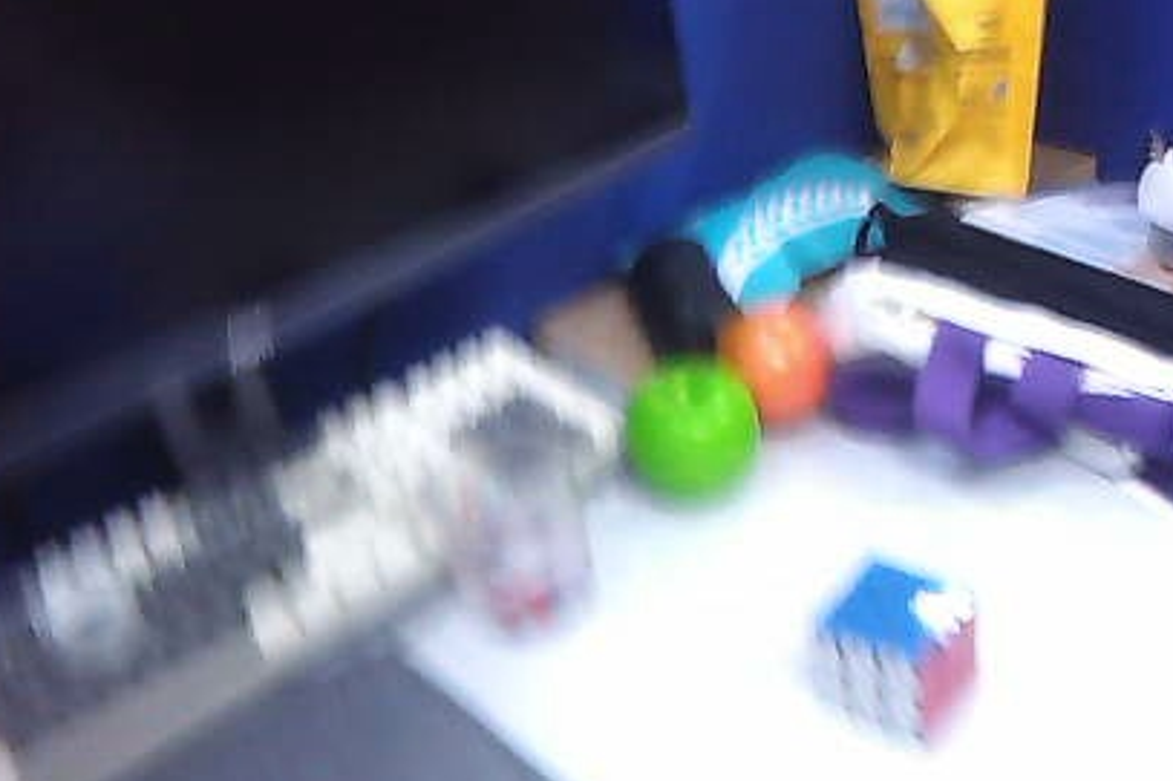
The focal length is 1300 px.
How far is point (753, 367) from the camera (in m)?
0.787
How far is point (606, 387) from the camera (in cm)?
86.2
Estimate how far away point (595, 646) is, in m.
0.679
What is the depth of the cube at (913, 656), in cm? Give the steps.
Real span ≈ 7.5 cm
Endpoints: (820, 625), (973, 676)
Span in pixels = √((973 − 820)² + (676 − 625)²) = 161 px
Distance from the camera = focal length × real span / span in pixels = 1300 × 7.5 / 161 = 60.6 cm
